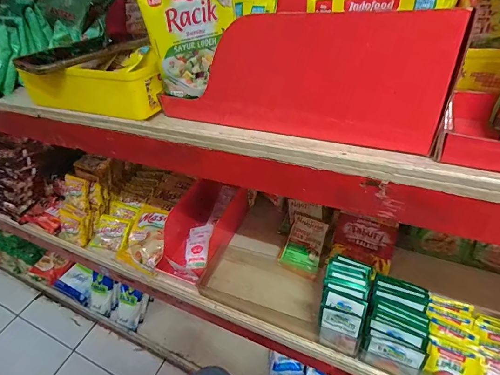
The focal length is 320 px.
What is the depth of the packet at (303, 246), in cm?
69.1
